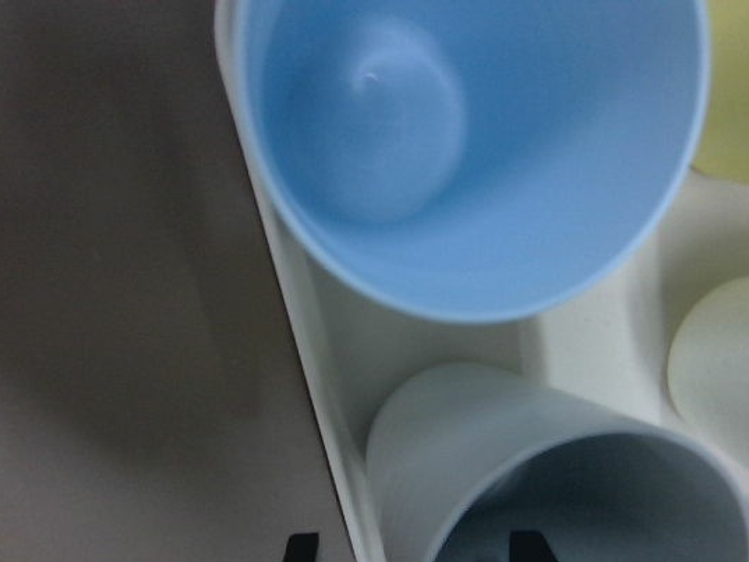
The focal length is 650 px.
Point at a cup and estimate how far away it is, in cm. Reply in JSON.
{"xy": [501, 446], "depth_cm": 14.0}
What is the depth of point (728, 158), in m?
0.18
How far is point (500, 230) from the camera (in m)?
0.15
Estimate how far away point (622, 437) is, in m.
0.16
